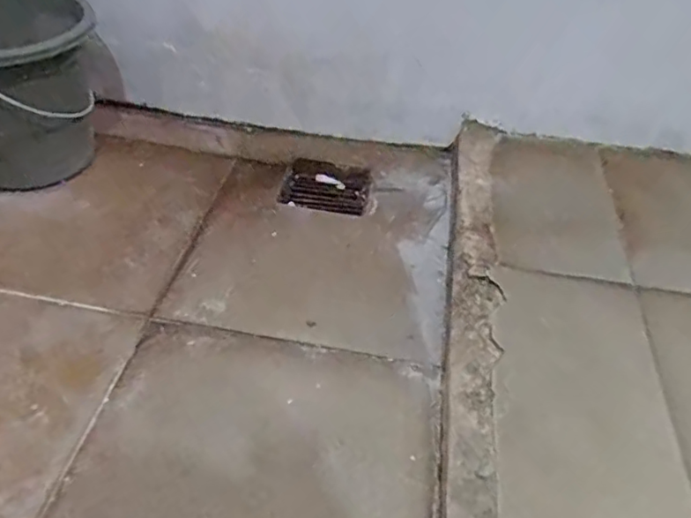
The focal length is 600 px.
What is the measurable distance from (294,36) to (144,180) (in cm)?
39.6

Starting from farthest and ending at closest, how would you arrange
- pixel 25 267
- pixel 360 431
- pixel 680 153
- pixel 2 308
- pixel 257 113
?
1. pixel 257 113
2. pixel 680 153
3. pixel 25 267
4. pixel 2 308
5. pixel 360 431

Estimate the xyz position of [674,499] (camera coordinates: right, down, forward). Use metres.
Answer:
(0.332, 0.243, 0.611)

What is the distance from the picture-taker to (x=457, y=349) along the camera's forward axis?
751 mm

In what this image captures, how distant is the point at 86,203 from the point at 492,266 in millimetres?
637

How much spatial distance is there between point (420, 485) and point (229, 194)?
1.864ft

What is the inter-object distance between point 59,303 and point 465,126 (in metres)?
0.714

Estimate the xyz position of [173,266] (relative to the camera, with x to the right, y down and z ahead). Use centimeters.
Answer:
(-25.0, 1.0, 87.7)

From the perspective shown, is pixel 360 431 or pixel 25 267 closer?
pixel 360 431

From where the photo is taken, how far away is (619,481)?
2.036 ft

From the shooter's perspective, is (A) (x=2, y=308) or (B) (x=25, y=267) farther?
(B) (x=25, y=267)

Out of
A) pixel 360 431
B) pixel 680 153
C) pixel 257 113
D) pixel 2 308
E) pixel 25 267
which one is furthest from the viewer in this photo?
pixel 257 113

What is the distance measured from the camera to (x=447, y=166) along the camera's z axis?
1116 mm

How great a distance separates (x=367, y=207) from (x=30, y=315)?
0.529 meters

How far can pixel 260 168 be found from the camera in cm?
107.6

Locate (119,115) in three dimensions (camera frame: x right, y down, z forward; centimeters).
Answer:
(-39.8, -25.3, 106.2)

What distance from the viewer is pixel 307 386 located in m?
0.740

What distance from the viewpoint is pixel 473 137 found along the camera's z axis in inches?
41.74

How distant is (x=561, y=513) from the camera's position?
59.4 cm

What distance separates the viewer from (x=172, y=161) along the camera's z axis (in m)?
1.048

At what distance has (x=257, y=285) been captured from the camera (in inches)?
33.93

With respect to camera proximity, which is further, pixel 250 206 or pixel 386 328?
pixel 250 206

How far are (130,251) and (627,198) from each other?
2.532ft
